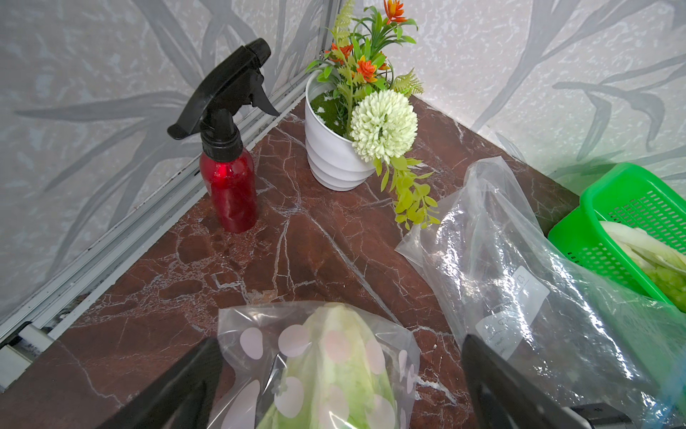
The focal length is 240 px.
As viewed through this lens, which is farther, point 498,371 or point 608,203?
point 608,203

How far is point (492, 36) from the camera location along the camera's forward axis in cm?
43.9

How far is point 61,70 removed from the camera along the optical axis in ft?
0.653

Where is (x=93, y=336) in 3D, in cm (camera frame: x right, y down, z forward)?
(-23.1, 10.7, 22.2)

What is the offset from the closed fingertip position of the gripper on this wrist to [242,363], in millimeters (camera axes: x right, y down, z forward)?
(-98, 88, 142)

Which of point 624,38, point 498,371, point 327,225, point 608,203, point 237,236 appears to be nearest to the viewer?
point 498,371

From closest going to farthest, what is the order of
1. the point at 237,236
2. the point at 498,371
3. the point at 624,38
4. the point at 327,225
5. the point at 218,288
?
1. the point at 498,371
2. the point at 218,288
3. the point at 237,236
4. the point at 327,225
5. the point at 624,38

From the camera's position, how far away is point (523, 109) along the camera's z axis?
49.4 centimetres

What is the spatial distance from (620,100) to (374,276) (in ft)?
1.737

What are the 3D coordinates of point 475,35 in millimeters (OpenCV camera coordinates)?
(250, -310, 449)

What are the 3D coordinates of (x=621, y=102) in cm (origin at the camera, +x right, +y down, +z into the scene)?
(49.3, -18.2, 42.3)

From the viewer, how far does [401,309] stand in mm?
309

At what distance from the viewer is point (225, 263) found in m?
0.279

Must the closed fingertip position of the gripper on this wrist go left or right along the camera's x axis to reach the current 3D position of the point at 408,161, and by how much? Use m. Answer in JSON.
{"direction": "right", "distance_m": 0.066}

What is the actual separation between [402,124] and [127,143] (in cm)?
30.7

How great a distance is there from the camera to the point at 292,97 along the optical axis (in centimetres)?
44.3

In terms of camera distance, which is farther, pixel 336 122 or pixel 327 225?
pixel 327 225

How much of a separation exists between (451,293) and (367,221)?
14.8 centimetres

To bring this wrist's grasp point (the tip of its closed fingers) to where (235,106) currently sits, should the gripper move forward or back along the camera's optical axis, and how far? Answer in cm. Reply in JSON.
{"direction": "forward", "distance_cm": 9.1}

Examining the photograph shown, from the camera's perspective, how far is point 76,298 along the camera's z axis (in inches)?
9.63

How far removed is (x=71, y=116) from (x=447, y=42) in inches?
22.52

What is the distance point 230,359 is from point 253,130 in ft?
0.964

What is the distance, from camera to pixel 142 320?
0.236 m

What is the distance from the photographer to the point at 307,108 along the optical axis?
268 millimetres

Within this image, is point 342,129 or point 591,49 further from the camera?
point 591,49

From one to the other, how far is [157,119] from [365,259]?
1.016ft

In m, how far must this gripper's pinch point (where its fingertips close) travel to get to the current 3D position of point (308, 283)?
0.205
